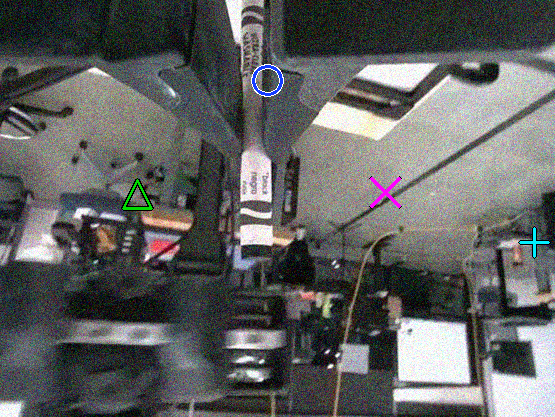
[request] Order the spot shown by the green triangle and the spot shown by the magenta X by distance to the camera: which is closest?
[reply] the spot shown by the magenta X
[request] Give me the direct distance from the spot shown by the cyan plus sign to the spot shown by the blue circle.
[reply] around 3.57 m
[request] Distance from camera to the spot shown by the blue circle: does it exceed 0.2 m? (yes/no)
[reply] no
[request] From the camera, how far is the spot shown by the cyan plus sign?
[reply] around 2.95 m
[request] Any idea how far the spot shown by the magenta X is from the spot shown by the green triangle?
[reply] around 2.24 m
